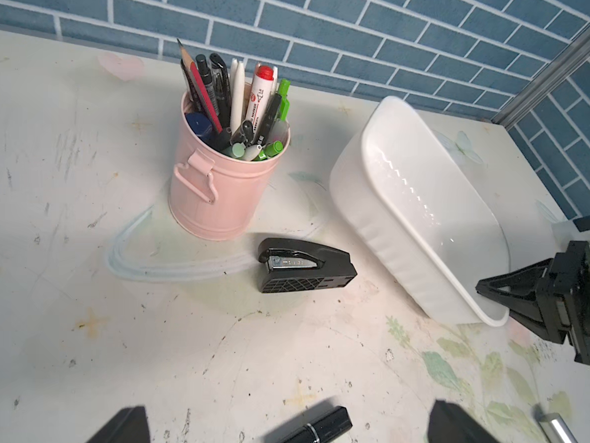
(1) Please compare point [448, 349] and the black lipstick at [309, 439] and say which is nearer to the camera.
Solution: the black lipstick at [309, 439]
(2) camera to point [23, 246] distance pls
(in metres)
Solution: 0.275m
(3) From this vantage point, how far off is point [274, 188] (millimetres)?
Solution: 412mm
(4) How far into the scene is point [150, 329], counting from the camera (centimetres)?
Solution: 28.2cm
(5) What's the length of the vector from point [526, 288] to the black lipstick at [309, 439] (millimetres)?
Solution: 253mm
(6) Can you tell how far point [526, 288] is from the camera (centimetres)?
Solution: 34.2cm
